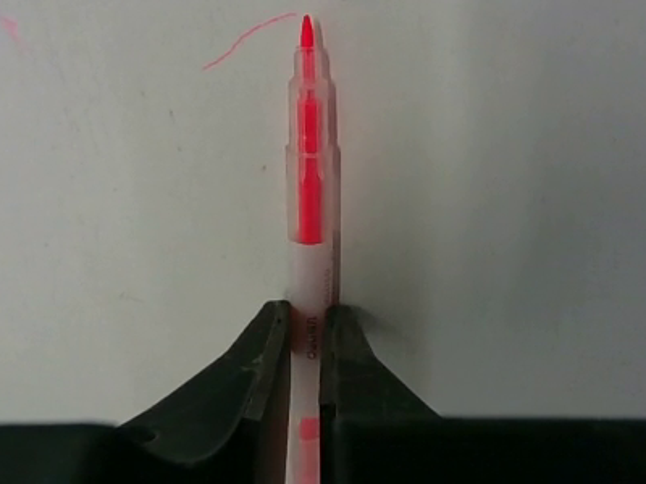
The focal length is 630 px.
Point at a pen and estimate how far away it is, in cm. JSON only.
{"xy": [312, 154], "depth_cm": 13.2}
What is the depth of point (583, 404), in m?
0.142
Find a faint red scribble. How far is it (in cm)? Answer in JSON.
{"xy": [289, 15], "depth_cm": 12.4}
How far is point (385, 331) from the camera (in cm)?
15.0
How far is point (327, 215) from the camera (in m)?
0.138
